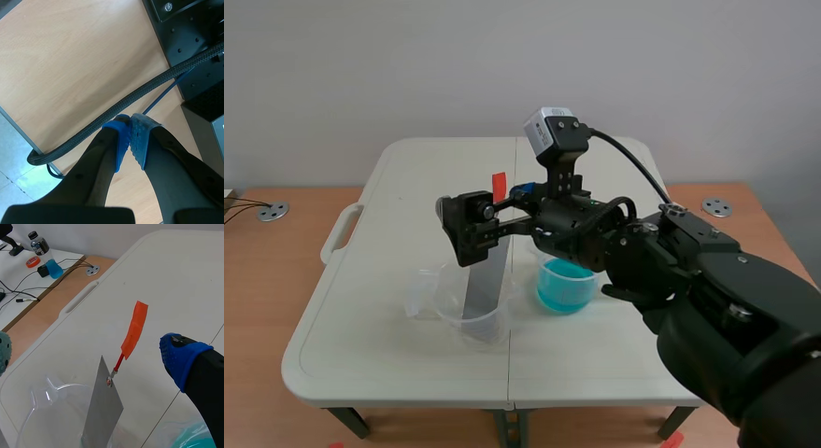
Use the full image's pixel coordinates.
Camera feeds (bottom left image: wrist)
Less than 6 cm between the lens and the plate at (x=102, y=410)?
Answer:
no
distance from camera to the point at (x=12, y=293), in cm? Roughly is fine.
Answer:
~95 cm
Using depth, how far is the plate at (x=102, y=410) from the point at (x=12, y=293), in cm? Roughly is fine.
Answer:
~101 cm
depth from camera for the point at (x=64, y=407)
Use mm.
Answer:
~265 mm
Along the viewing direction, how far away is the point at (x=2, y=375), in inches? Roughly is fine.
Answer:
~13 in
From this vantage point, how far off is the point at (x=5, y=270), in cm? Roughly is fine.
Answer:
~117 cm
